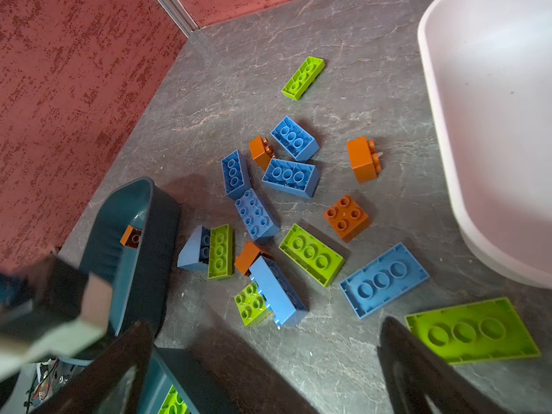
Q: If the gripper must move toward the blue brick located at x=393, y=273, should it shift left or right in the camera image?
[1] left
[2] right
A: 2
Q: Suppose a fan blew on the green brick located at x=474, y=332 from the side that faces the centre of the picture. Which way would it get pushed, right or left?
[1] left
[2] right
A: 2
Q: Taking x to grow rightward, would the offset dx = x_centre - x_object for the green brick located at x=474, y=332 be negative or positive?
[1] positive
[2] negative
A: 2
